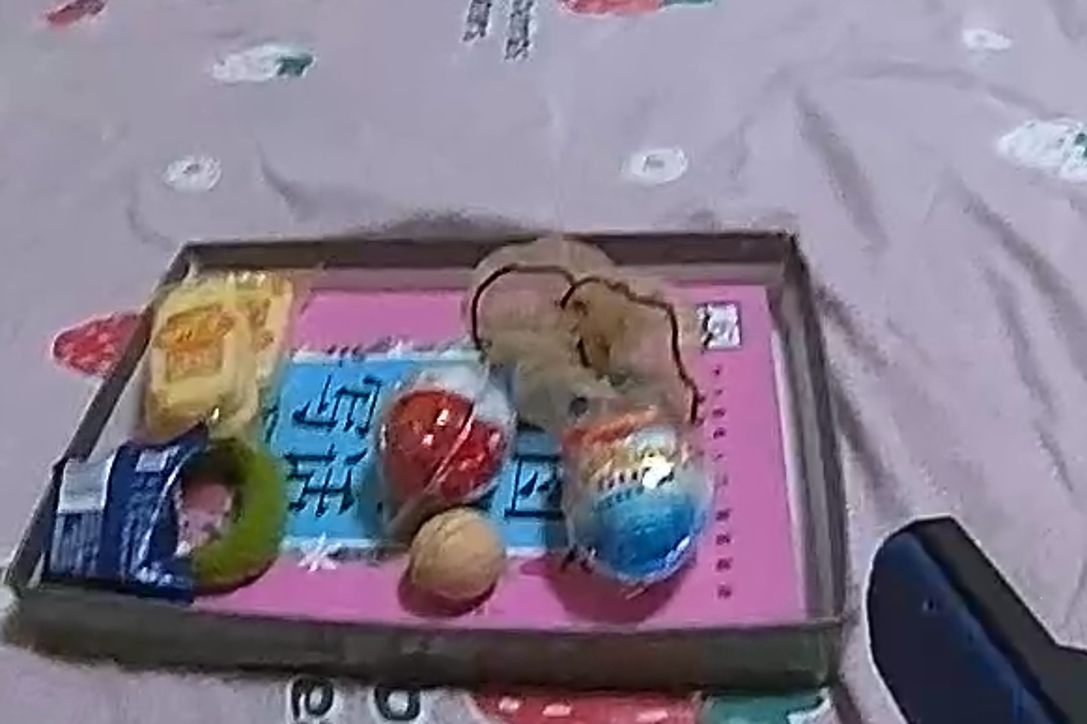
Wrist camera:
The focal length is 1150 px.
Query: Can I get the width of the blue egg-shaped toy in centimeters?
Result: 5.2 cm.
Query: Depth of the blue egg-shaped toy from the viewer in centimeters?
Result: 37.9 cm.
